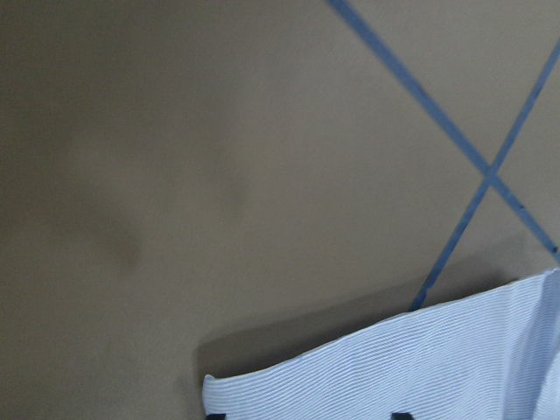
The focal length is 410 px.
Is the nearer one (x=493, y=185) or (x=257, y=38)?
(x=257, y=38)

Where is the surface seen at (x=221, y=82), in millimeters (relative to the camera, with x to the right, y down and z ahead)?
(-28, -62, 194)

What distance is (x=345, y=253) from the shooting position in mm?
247

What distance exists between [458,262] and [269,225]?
6.20 inches

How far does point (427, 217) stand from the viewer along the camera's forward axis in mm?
271

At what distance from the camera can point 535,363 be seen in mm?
344

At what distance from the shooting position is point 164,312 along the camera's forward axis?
0.669ft

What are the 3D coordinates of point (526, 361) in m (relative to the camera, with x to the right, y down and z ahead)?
(0.207, 0.126, 0.342)

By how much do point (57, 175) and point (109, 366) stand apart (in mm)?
94

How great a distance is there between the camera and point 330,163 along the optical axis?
0.744 ft

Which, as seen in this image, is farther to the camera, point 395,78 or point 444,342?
point 444,342

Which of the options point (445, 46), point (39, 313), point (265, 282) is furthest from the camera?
point (445, 46)

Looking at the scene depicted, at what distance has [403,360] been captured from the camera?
0.896 ft

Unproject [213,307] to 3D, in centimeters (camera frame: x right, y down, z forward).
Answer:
(-3.5, 5.0, 21.5)

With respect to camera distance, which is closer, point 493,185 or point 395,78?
point 395,78

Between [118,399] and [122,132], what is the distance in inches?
5.13

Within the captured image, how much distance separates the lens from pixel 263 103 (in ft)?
0.67

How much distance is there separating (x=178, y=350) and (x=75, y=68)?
14.1cm

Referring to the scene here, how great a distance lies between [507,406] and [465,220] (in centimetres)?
17.6

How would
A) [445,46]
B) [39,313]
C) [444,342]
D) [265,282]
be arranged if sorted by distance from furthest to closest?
[444,342]
[445,46]
[265,282]
[39,313]

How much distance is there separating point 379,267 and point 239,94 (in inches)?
5.49

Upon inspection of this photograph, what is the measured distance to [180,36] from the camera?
0.18 m

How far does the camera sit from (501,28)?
0.27 metres
